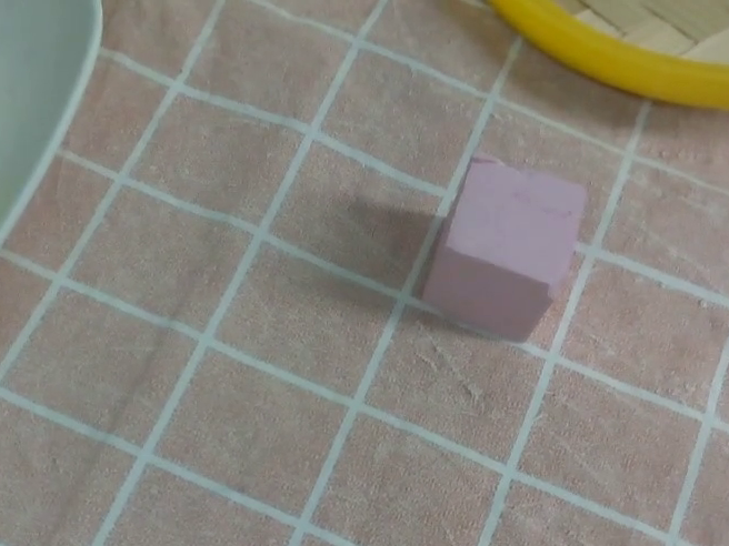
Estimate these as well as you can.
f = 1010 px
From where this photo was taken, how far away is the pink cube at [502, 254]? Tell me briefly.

The distance between the lens and the pink cube at [502, 254] is 27.6cm.

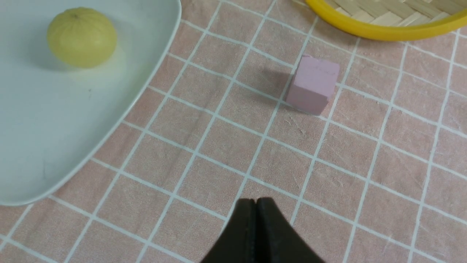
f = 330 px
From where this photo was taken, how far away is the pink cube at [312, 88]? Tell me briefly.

The distance between the lens and the pink cube at [312, 88] is 27.7cm.

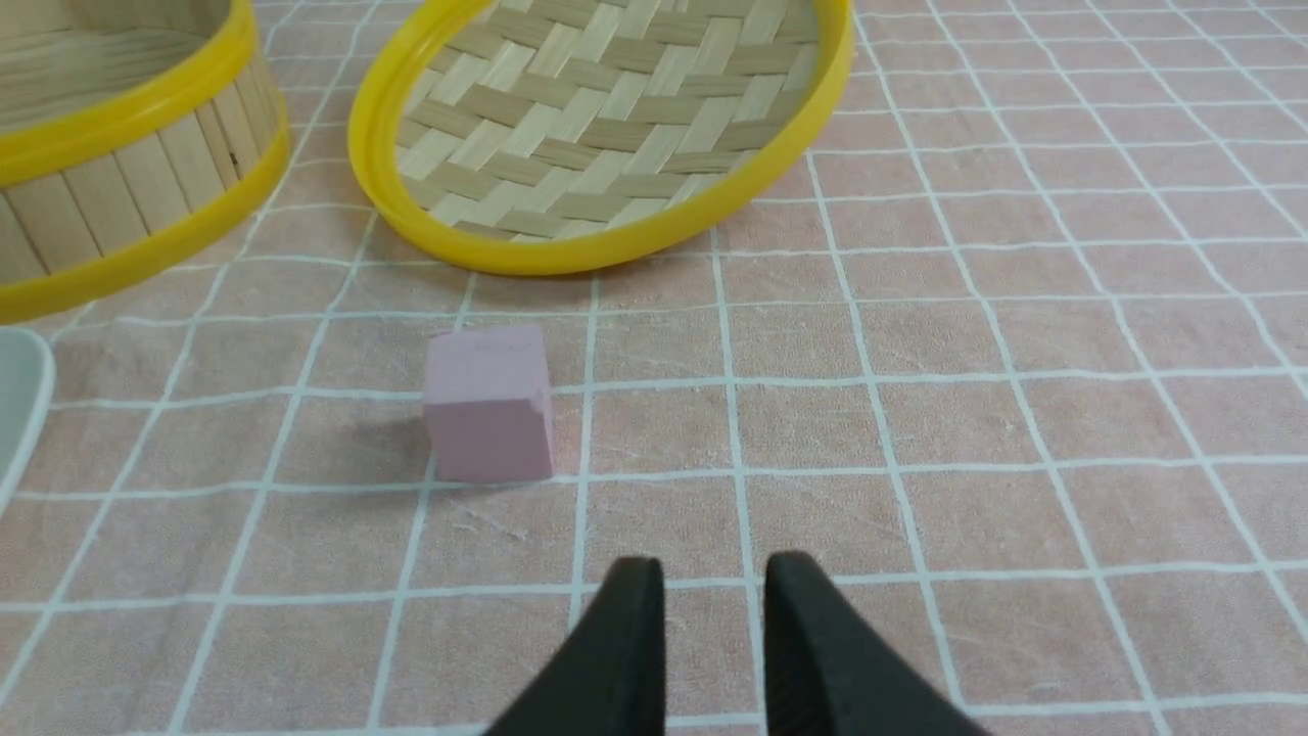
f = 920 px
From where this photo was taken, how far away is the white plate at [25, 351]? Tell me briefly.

The distance between the lens and the white plate at [25, 351] is 29.7cm.

